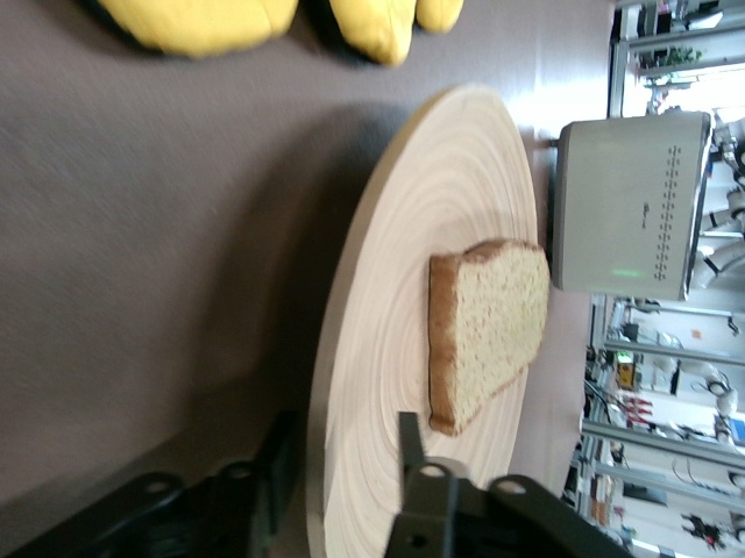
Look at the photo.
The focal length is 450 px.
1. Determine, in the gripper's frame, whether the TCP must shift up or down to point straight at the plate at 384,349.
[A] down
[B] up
B
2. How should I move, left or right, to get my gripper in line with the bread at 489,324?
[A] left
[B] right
B
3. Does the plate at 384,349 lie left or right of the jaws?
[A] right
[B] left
A
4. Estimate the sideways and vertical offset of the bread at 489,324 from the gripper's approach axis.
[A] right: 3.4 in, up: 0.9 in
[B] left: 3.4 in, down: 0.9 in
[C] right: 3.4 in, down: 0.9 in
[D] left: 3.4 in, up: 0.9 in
A
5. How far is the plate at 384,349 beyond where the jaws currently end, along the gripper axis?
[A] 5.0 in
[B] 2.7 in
B
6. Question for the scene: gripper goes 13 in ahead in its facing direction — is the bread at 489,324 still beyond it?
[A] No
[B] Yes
A
